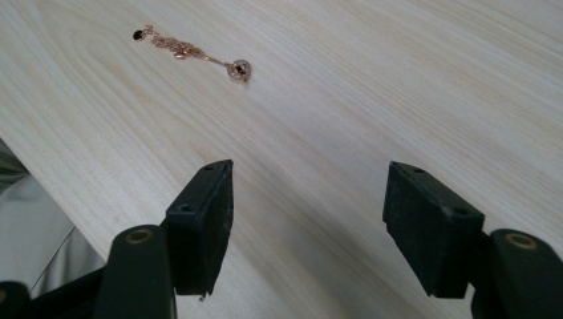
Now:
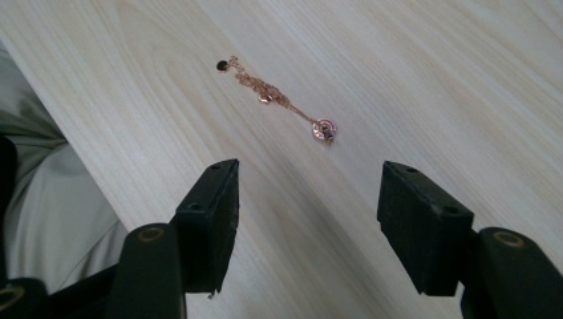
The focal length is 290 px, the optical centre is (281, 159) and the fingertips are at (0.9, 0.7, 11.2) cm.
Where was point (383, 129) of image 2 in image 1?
[296, 58]
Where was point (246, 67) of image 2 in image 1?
[160, 31]
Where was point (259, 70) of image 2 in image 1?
[173, 32]
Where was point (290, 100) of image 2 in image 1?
[204, 51]
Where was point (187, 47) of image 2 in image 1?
[105, 26]
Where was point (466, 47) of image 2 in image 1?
out of view
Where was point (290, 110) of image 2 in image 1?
[205, 60]
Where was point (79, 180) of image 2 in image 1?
[36, 201]
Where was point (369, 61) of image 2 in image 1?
[275, 3]
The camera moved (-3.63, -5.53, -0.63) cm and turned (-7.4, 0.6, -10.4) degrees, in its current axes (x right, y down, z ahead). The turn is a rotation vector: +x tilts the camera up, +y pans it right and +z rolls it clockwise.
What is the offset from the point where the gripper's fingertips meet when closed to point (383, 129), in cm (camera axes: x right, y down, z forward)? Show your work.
Match in image 1: (296, 58)
Lens distortion: small
With the camera's turn undone = (296, 58) rotated by (7.4, -0.6, 10.4) degrees = (316, 19)
Shift in y = 19 - 129 = -110 px
Pixels from centre = 19 - 159 = -140 px
Depth = (focal length * move down - pixels from centre * move ahead) / shift = (290 * (-5.53) - (-140) * (-0.63)) / (-110) = (-1603.7 - 88.2) / (-110) = -1691.9 / (-110) = 15.4 cm
Right of the camera = (x - centre x) * depth / focal length = (383 - 281) * 15.4 / 290 = 5.4 cm
Down from the camera = (y - centre y) * depth / focal length = (129 - 159) * 15.4 / 290 = -1.6 cm
From the fingertips = (right, down, depth) - fingertips = (5.4, -1.6, 15.4) - (0.9, 0.7, 11.2) = (4.5, -2.3, 4.2) cm
Is that point where the fingertips would close? no
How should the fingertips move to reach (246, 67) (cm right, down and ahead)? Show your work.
Match in image 1: (160, 31)
Lens distortion: small
With the camera's turn undone = (160, 31) rotated by (7.4, -0.6, 10.4) degrees = (178, -40)
Shift in y = -40 - 67 = -107 px
Pixels from centre = -40 - 159 = -199 px
Depth = (focal length * move down - pixels from centre * move ahead) / shift = (290 * (-5.53) - (-199) * (-0.63)) / (-107) = (-1603.7 - 125.37) / (-107) = -1729.07 / (-107) = 16.2 cm
Right of the camera = (x - centre x) * depth / focal length = (246 - 281) * 16.2 / 290 = -2.0 cm
Down from the camera = (y - centre y) * depth / focal length = (67 - 159) * 16.2 / 290 = -5.1 cm
From the fingertips = (right, down, depth) - fingertips = (-2.0, -5.1, 16.2) - (0.9, 0.7, 11.2) = (-2.9, -5.8, 5.0) cm
Is that point where the fingertips would close? no
